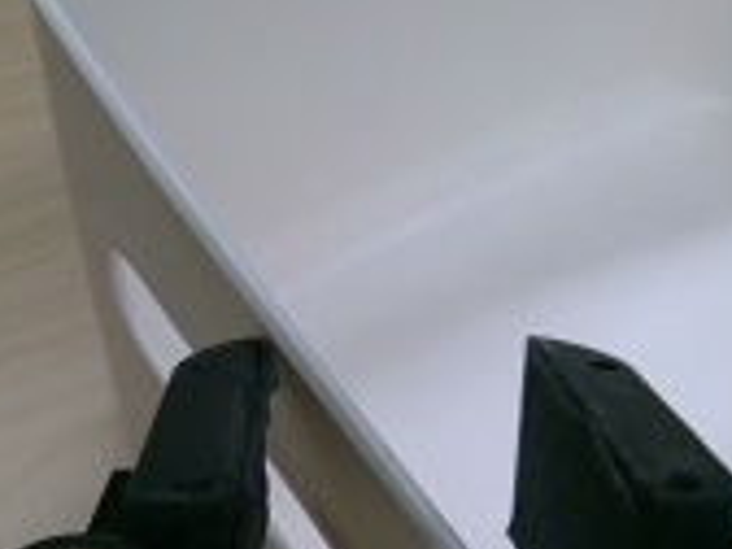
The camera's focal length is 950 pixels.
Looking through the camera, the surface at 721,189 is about 310 mm away.
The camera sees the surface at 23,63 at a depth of 313 mm.
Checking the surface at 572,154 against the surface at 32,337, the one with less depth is the surface at 32,337.
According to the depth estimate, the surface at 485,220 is 293 mm from the camera.
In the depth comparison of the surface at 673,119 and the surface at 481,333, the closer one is the surface at 481,333.
